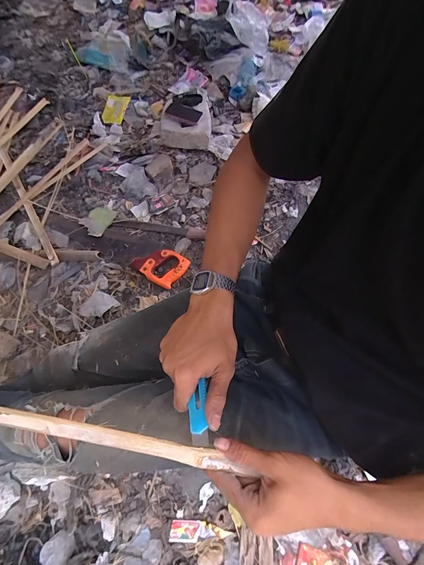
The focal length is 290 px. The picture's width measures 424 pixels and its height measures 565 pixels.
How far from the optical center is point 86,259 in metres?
0.87

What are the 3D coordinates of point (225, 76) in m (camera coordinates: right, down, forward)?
(0.059, -0.873, 1.214)

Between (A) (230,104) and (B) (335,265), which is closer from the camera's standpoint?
(B) (335,265)

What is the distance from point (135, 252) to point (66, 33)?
1.28 metres

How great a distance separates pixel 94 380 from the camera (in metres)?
0.57

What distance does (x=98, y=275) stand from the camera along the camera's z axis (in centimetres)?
86.3

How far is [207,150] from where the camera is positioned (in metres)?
1.07

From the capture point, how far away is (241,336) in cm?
45.2

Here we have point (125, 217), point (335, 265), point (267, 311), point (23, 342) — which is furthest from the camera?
point (125, 217)

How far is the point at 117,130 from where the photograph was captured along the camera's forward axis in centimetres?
110.8

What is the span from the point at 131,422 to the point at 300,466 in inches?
9.26

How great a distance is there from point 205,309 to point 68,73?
1.45m

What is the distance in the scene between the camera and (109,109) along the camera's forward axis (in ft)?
3.80

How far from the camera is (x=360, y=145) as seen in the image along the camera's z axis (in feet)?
0.91

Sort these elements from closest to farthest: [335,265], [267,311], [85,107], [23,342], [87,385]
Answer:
[335,265] → [267,311] → [87,385] → [23,342] → [85,107]

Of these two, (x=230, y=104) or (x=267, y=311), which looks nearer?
(x=267, y=311)

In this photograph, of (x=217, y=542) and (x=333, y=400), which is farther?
(x=217, y=542)

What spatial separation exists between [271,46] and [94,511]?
1729mm

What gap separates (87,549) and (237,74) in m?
1.63

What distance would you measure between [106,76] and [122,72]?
0.234ft

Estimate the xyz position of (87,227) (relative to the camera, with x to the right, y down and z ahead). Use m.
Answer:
(-0.390, -0.174, 0.901)

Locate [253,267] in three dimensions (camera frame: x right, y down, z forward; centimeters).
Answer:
(7.8, -2.8, 54.5)

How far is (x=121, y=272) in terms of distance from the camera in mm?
871
